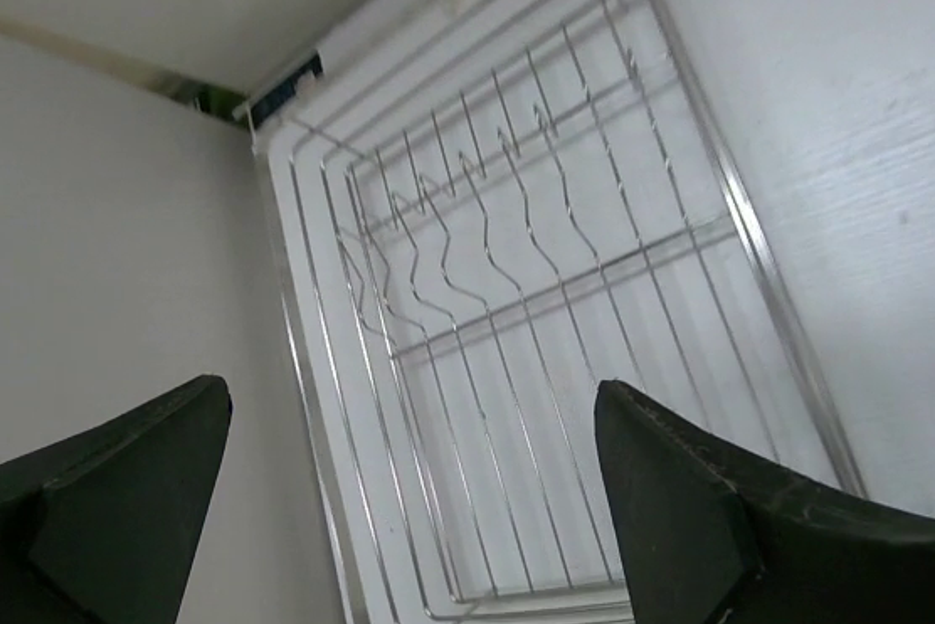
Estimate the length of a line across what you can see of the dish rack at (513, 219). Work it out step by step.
Physical size ≈ 48.7 cm
Edges: (393, 31), (628, 600)
Apparent size = √((628 − 393)² + (600 − 31)²) = 616 px
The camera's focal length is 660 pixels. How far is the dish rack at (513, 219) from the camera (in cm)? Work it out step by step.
Depth = focal length × physical size ÷ apparent size = 660 × 48.7 ÷ 616 = 52.2 cm
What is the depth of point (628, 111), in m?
0.445
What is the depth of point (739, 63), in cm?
40.4
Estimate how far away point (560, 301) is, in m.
0.469
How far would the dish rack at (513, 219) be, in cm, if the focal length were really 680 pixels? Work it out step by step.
Depth = focal length × physical size ÷ apparent size = 680 × 48.7 ÷ 616 = 53.8 cm
